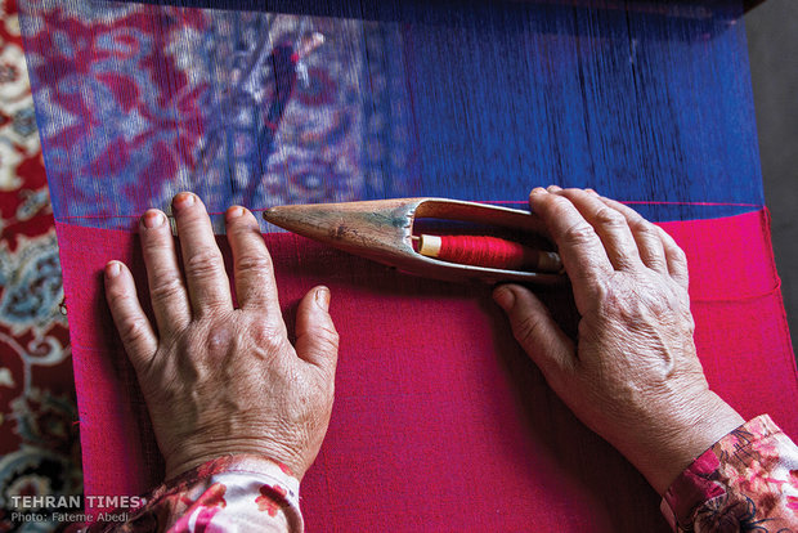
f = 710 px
(1) Before the grasp: does the red thread spool fit within a 0.04 m grip aperture?
a) Yes
b) No
Solution: a
(2) Depth estimate for the red thread spool, please.
a) 0.272 m
b) 0.459 m
Solution: b
